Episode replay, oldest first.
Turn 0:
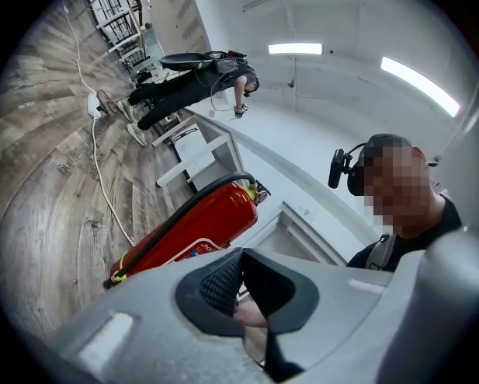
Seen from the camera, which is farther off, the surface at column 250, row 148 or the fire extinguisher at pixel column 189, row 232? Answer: the surface at column 250, row 148
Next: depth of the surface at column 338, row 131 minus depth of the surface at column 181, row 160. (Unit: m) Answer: -0.80m
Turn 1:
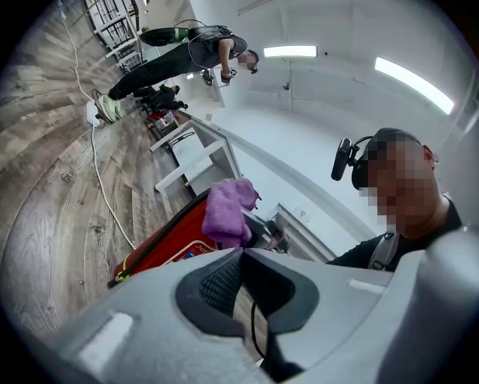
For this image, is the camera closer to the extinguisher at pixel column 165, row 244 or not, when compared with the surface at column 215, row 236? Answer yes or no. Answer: no
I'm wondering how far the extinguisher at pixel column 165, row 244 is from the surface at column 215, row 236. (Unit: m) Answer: 0.13m
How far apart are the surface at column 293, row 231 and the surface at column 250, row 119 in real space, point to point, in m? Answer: 2.74m
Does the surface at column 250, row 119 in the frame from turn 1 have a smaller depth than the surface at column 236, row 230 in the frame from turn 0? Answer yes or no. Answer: no
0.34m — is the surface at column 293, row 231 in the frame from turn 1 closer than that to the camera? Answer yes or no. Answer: no
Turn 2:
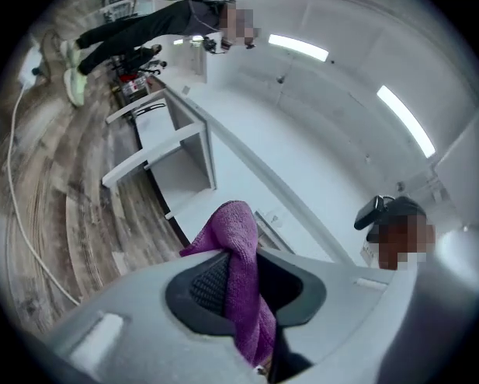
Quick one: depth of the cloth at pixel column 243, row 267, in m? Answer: 0.09m
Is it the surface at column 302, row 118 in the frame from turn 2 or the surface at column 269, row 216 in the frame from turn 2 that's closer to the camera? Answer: the surface at column 269, row 216 in the frame from turn 2
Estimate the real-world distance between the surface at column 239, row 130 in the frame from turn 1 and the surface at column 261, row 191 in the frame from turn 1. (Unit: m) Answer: 1.62m
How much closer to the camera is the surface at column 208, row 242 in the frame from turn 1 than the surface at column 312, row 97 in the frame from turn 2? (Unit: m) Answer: 1.57m
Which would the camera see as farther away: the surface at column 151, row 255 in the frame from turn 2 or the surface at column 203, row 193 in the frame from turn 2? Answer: the surface at column 203, row 193 in the frame from turn 2
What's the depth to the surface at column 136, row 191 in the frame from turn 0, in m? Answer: 0.50m
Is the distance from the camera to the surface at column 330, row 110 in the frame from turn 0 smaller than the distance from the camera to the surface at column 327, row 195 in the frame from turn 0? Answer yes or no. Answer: no
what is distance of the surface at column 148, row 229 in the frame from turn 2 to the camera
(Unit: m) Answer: 0.72m
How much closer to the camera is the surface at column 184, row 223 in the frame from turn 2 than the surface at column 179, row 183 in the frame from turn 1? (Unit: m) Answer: 0.47m
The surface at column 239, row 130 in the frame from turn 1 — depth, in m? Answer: 2.45m
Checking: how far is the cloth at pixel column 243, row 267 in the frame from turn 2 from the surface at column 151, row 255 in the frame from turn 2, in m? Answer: 0.77m
